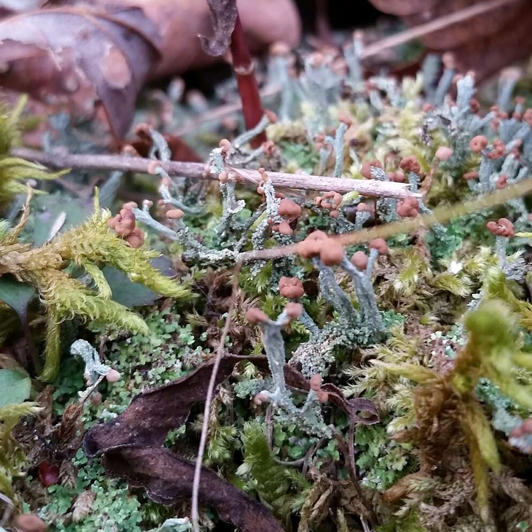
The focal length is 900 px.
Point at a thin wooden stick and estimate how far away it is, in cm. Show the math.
Position in the image: (208, 171)
Edges: (13, 155), (409, 191)
Apparent size = √((409 − 13)² + (191 − 155)²) = 398 px
Actual size ≈ 4.5 cm
Depth = focal length × actual size ÷ apparent size = 900 × 4.5 ÷ 398 = 10.2 cm
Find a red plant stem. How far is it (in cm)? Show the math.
Position in the image: (246, 78)
Edges: (238, 17), (258, 144)
Apparent size = √((258 − 238)² + (144 − 17)²) = 129 px
Actual size ≈ 1.6 cm
Depth = focal length × actual size ÷ apparent size = 900 × 1.6 ÷ 129 = 11.2 cm
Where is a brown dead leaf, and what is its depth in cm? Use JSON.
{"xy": [173, 471], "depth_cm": 8.5}
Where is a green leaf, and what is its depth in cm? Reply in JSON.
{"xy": [135, 289], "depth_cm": 9.7}
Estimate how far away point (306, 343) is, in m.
0.091
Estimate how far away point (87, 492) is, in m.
0.086
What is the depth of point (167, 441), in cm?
8.8
